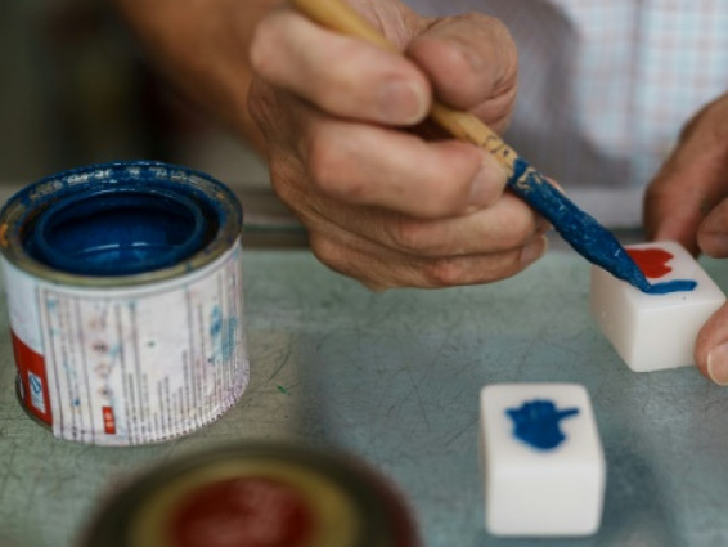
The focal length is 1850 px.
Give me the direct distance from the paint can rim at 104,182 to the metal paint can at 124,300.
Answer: 0.060 m
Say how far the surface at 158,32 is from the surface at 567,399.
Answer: 0.327 m
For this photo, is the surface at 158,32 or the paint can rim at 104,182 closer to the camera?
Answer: The paint can rim at 104,182
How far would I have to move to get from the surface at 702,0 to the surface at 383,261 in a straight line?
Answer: 0.222 m
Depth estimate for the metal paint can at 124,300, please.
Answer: 0.520 m
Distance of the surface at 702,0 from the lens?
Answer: 0.756 m
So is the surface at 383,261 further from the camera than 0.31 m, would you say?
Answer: Yes
